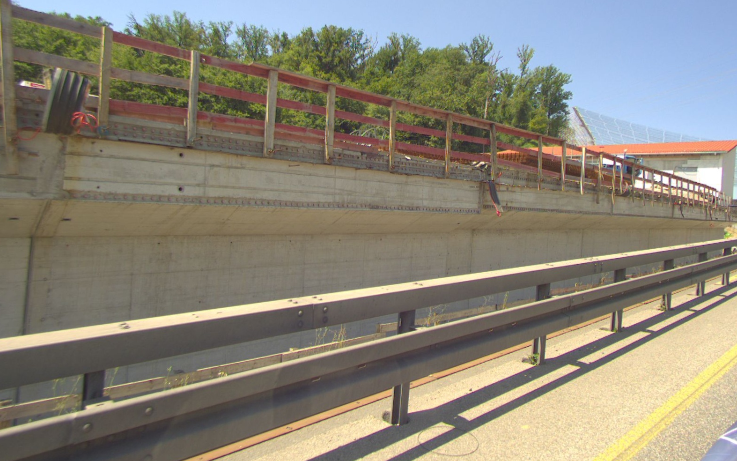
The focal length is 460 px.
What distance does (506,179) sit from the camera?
13671 millimetres

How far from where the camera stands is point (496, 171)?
12.9 metres

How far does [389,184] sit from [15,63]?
688cm

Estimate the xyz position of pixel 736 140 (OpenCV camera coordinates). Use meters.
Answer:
(36.06, -8.52, 45.69)

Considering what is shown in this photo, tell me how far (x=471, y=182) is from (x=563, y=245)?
8.74 m

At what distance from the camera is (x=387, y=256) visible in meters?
11.8

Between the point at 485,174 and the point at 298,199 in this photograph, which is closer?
the point at 298,199

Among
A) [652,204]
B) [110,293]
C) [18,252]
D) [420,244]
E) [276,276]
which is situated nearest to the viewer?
[18,252]

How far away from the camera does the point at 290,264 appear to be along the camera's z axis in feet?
32.3

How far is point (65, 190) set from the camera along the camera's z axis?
6.10 m

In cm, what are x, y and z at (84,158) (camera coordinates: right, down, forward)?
(-388, -94, 627)

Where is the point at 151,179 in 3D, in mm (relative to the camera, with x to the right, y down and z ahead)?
(-3239, -739, 6868)

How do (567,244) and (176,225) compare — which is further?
(567,244)

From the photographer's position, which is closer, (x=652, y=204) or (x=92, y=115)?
(x=92, y=115)

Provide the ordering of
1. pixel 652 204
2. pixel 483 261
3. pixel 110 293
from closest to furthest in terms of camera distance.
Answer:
pixel 110 293, pixel 483 261, pixel 652 204

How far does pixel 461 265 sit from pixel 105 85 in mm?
10706

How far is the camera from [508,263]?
16.1 meters

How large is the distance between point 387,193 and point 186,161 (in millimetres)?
4508

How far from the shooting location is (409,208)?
1079 centimetres

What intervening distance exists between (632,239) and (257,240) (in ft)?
74.6

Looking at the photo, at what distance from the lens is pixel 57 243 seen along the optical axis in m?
6.98

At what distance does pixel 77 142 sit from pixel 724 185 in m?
50.1

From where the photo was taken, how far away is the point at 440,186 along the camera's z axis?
11.5 m
